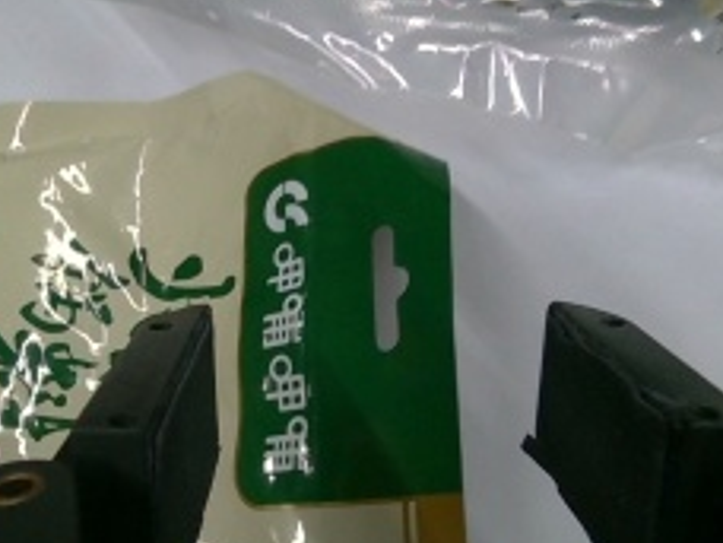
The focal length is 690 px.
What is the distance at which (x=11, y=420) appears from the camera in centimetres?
13.7

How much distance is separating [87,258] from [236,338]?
0.043 metres

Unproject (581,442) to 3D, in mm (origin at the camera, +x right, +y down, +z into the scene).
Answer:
(28, 22, 89)

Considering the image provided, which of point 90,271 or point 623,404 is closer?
point 623,404

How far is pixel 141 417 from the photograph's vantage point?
0.070 meters

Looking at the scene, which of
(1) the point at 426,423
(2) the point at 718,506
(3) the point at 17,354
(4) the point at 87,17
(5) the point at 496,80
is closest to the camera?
(2) the point at 718,506

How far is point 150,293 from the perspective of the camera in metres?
0.156

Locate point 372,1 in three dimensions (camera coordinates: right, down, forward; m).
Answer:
(0.002, -0.065, 0.171)

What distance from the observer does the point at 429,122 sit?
7.01 inches

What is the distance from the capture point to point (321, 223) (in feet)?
0.465

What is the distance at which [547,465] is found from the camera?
10.1cm

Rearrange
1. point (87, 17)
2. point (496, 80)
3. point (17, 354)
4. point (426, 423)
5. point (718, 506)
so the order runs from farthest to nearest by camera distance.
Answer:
point (87, 17), point (496, 80), point (17, 354), point (426, 423), point (718, 506)

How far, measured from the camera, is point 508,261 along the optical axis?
163 millimetres

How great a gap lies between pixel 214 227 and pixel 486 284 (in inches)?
2.53

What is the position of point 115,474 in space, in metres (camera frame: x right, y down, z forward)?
(-0.024, 0.020, 0.066)

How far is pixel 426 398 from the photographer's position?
0.381ft

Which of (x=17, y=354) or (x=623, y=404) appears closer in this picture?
(x=623, y=404)

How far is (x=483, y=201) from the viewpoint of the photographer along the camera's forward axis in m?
0.169

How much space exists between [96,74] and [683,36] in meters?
0.149

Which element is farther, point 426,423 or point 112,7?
point 112,7

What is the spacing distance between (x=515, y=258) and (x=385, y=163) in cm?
4.3
